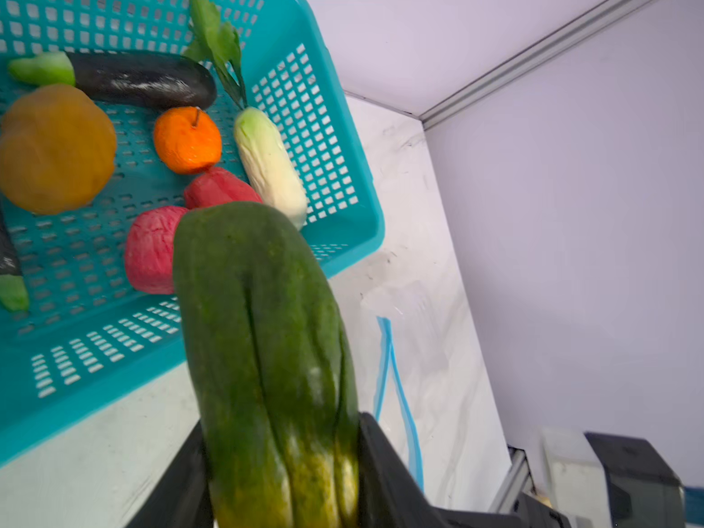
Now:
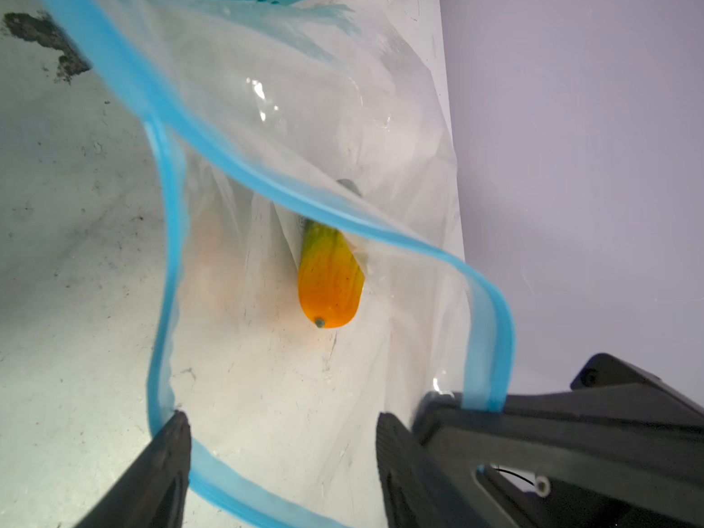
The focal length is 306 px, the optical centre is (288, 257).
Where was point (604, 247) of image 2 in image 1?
[602, 334]
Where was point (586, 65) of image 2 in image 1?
[552, 188]
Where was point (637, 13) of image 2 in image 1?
[583, 153]
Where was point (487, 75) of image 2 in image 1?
[475, 193]
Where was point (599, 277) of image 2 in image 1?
[604, 361]
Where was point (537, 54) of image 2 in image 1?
[512, 179]
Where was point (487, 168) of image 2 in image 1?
[488, 265]
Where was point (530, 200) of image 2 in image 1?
[529, 292]
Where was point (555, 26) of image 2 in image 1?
[522, 159]
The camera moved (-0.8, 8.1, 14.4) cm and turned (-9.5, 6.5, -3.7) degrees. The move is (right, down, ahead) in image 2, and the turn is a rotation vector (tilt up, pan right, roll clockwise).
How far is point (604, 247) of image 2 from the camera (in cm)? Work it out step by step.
Match in image 1: (602, 334)
Lens distortion: small
Without the rotation = (602, 334) rotated by (9.5, -6.5, 3.7) degrees = (527, 293)
Parallax in x = 527 - 604 = -77 px
Pixels from centre = 527 - 288 = 239 px
Depth = (focal length * move right - pixels from centre * move ahead) / parallax = (306 * (-0.8) - 239 * 14.4) / (-77) = (-244.8 - 3441.6) / (-77) = -3686.4 / (-77) = 47.9 cm
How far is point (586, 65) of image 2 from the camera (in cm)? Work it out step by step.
Match in image 1: (552, 188)
Lens distortion: small, but non-square pixels can throw off triangulation
Depth: about 46.2 cm
